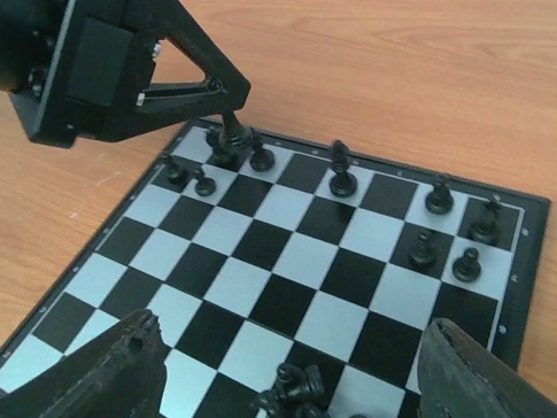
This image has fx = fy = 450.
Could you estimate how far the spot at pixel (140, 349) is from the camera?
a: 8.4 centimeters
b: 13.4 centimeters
a
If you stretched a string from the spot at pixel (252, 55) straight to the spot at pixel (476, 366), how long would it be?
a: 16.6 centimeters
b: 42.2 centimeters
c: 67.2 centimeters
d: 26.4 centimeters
b
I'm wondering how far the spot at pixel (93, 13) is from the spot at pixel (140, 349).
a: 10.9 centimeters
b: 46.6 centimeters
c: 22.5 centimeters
a
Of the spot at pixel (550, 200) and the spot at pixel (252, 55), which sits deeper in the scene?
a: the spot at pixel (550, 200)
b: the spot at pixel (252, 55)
b
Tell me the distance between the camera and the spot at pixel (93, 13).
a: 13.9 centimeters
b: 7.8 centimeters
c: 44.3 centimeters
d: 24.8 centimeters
a
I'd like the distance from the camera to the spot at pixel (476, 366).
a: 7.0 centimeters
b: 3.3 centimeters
a
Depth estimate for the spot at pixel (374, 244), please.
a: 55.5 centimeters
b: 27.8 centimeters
b
